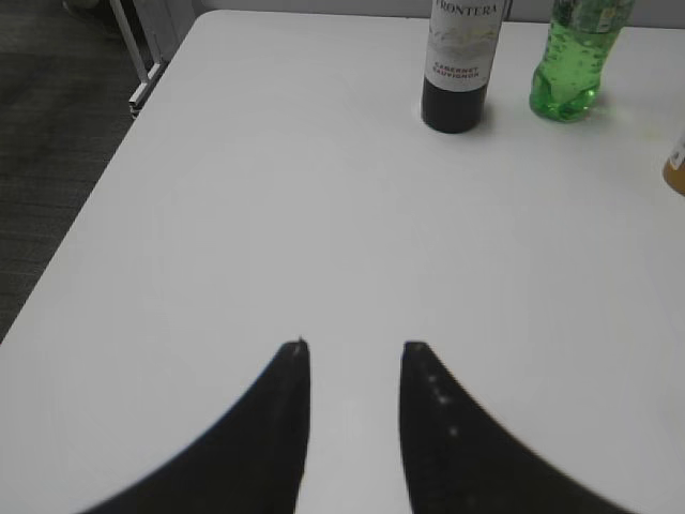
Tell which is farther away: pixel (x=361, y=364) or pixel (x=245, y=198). Pixel (x=245, y=198).
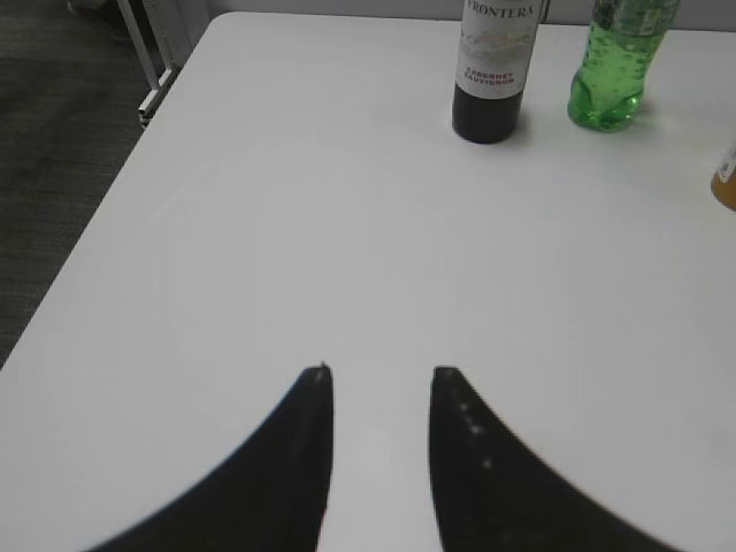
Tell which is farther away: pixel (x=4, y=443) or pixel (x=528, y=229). Pixel (x=528, y=229).
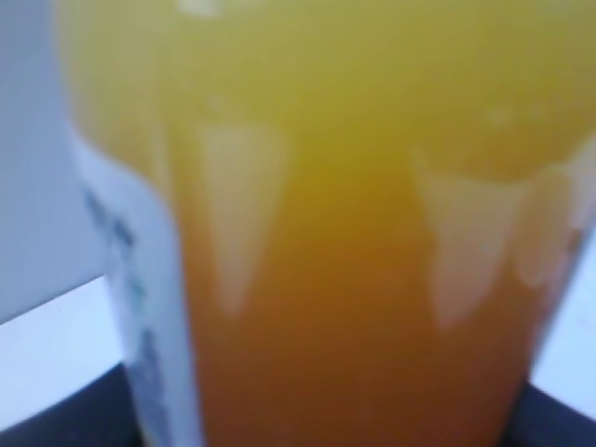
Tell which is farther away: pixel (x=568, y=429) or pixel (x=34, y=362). Pixel (x=34, y=362).
